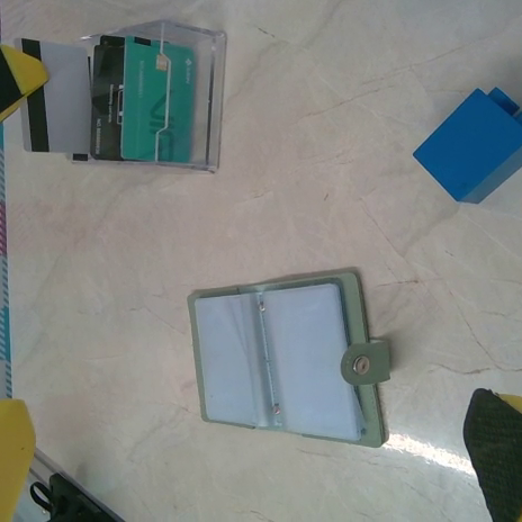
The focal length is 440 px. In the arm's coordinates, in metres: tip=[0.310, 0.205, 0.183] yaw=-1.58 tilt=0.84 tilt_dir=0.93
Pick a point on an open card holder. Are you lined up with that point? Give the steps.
Open card holder: pixel (278, 359)
Where the gripper would land, going straight down: (482, 319)
Offset right in the picture ≈ -0.123 m
Offset up in the picture ≈ -0.037 m
Picture right, in the arm's axes = (cos(yaw), sin(yaw)) = (cos(-1.58), sin(-1.58)) = (-0.009, -1.000)
Picture up, in the arm's axes = (-sin(yaw), cos(yaw)) = (1.000, -0.009)
Move = offset right · picture right + offset up · picture up = -0.123 · (-0.009, -1.000) + (-0.037) · (1.000, -0.009) = (-0.036, 0.123) m
Goal = tip + move = (0.310, 0.205) + (-0.036, 0.123) = (0.274, 0.328) m
Distance to move = √((-0.036)² + 0.123²) = 0.128 m
Lined up (within 0.02 m)? 0.128 ≥ 0.02, so no
